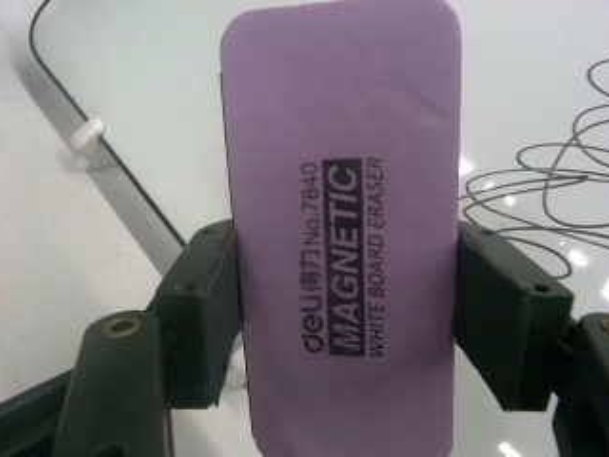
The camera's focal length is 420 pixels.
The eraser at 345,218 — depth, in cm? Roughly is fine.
9 centimetres.

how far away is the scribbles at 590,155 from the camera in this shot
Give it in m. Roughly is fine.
0.17 metres.

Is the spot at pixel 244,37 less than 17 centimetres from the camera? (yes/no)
Yes.

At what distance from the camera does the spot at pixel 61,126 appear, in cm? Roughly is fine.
28 centimetres.

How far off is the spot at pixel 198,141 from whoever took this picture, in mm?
230 millimetres.

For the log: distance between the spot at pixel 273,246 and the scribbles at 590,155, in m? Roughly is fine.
0.16 metres.

